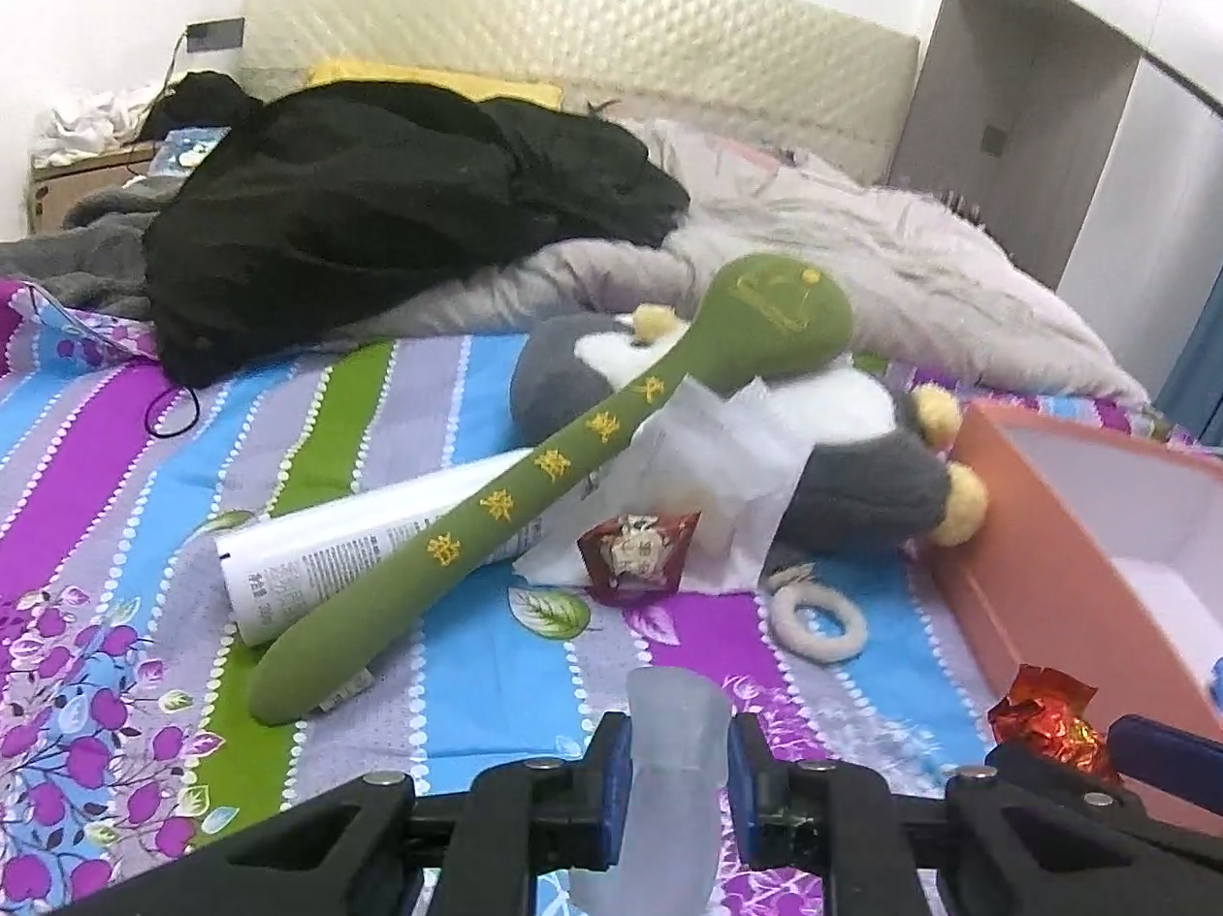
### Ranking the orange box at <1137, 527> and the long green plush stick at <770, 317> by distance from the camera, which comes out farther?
orange box

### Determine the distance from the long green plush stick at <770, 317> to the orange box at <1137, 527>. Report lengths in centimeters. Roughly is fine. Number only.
39

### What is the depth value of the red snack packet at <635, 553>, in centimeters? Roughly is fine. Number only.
39

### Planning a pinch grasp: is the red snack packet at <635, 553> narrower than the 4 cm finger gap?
No

